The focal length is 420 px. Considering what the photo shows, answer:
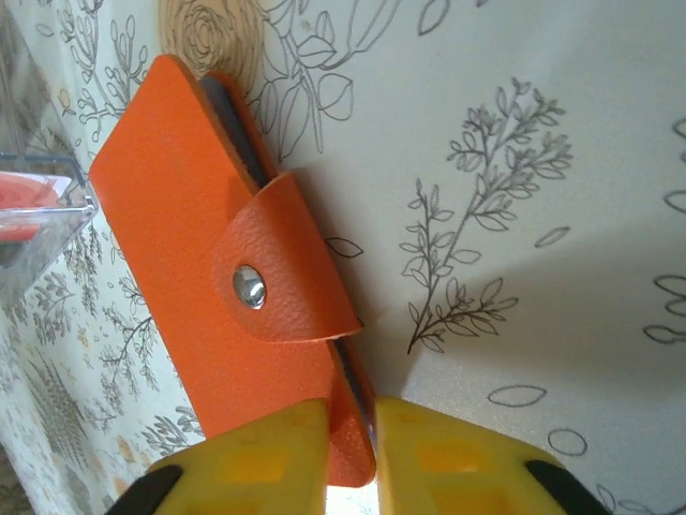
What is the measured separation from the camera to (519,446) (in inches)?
2.66

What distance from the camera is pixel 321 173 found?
0.298 ft

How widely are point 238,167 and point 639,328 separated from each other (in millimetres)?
74

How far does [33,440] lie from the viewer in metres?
0.423

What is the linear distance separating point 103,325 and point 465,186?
193mm

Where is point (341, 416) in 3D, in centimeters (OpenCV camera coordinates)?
(-0.1, 3.4, 8.8)

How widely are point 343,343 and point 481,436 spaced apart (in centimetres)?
3.4

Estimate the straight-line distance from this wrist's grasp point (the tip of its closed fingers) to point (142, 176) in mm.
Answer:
76

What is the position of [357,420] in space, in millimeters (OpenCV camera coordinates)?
(2, 34, 87)

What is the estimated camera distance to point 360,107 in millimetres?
80

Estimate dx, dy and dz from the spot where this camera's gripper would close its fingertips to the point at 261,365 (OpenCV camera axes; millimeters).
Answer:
(-21, -10, 4)

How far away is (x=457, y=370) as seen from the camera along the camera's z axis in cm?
8.5

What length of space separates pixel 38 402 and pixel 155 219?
35.5 cm

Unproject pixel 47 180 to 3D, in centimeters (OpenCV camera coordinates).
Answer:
(-11.6, -3.0, 16.1)

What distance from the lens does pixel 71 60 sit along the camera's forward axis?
14.3 centimetres

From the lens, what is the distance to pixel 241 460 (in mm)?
71

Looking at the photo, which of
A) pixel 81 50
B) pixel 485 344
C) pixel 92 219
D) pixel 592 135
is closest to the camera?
pixel 592 135

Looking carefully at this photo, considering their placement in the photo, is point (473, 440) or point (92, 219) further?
point (92, 219)

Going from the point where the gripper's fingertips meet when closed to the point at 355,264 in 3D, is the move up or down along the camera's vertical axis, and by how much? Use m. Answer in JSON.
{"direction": "up", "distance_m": 0.034}

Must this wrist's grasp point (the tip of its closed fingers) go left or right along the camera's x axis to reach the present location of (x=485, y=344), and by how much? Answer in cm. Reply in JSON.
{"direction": "right", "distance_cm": 2.5}

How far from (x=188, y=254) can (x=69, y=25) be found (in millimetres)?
99

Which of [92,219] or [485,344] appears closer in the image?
[485,344]

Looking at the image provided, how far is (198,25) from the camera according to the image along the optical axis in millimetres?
100

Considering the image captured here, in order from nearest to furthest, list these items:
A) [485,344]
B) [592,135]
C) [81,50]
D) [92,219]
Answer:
[592,135] < [485,344] < [81,50] < [92,219]

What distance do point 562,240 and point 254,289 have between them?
0.057 m

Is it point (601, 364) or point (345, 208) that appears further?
point (345, 208)

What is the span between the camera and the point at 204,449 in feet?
0.226
